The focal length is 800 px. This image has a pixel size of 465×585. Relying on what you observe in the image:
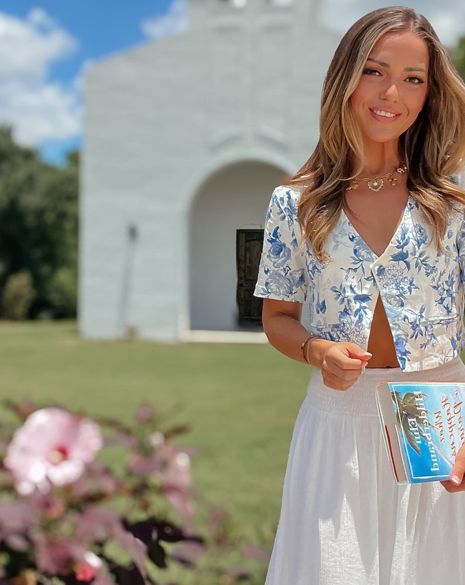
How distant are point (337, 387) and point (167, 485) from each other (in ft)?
3.70

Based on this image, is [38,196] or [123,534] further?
[38,196]

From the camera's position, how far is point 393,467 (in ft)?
4.05

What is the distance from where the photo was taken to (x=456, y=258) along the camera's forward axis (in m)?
1.34

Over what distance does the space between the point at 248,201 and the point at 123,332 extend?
2.97m

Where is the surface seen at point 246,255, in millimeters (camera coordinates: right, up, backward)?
(26, 66, -1473)

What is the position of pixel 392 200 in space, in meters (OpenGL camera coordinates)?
(0.27, 0.15, -1.36)

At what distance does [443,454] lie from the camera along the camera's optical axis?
1.19 meters

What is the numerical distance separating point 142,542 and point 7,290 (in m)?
22.2

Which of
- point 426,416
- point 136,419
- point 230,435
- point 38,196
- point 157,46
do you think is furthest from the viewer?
point 38,196

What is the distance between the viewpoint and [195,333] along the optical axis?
13684 millimetres

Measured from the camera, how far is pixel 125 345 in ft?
40.3

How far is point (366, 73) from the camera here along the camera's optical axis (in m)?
1.33

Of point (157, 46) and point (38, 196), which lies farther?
point (38, 196)

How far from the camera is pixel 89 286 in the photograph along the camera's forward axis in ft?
44.0

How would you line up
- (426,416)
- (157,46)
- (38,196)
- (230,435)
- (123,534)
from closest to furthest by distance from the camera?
(426,416) → (123,534) → (230,435) → (157,46) → (38,196)

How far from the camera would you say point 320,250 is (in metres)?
1.32

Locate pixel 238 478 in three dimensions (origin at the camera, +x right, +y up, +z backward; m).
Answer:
(0.04, -1.11, -4.74)

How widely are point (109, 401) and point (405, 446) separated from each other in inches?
246

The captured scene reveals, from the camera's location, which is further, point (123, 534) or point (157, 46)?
point (157, 46)

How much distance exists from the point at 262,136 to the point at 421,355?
36.1 feet

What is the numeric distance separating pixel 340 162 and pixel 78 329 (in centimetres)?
1430

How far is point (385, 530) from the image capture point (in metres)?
1.32
